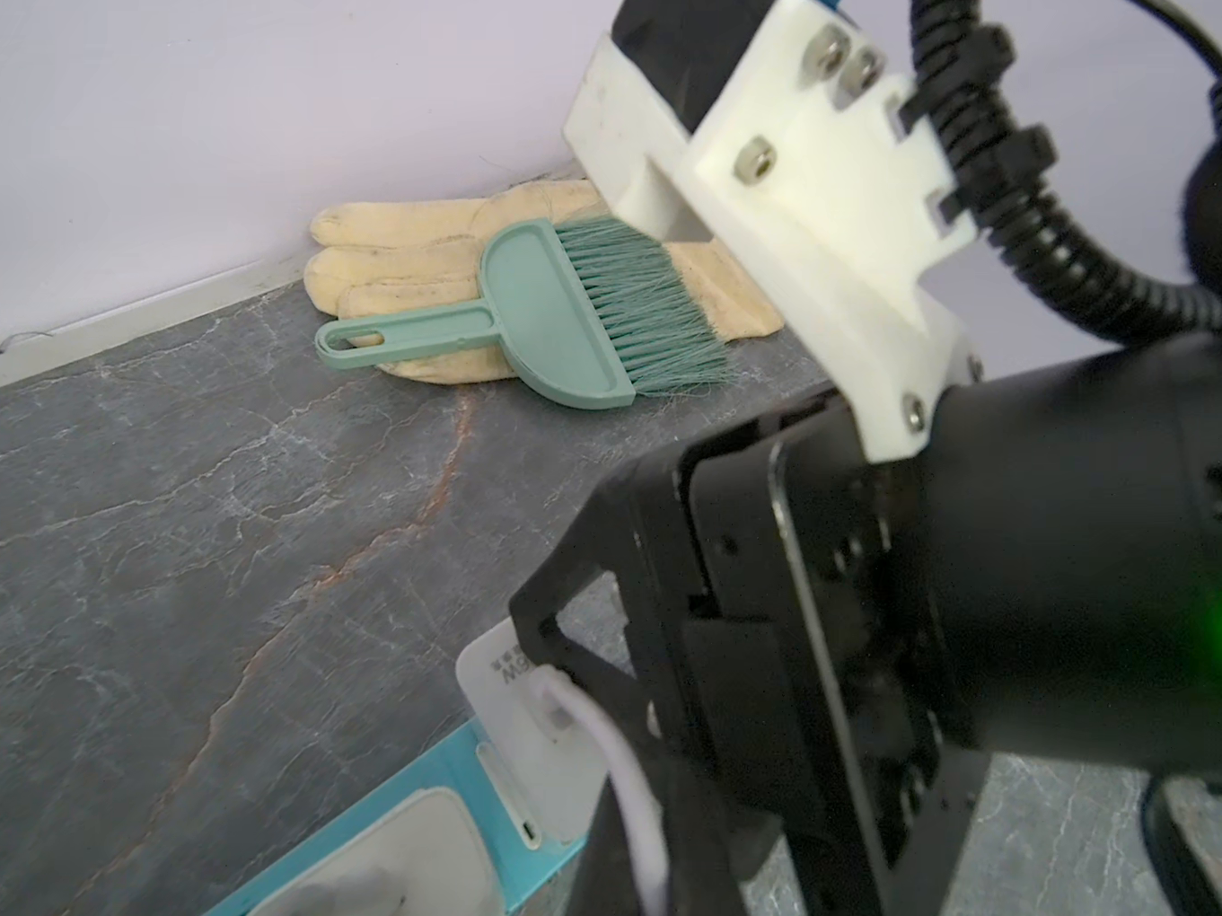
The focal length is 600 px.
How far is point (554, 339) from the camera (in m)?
0.314
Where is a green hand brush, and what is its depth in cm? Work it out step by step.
Position in the image: (590, 315)
Endpoints: (326, 324), (700, 309)
Span in pixels = √((700 - 326)² + (324 - 309)²) = 374 px
Physical span ≈ 19.8 cm
Distance from the camera = focal length × physical span / span in pixels = 600 × 19.8 / 374 = 31.8 cm
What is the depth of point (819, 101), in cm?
7.8
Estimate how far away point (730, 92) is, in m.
0.079
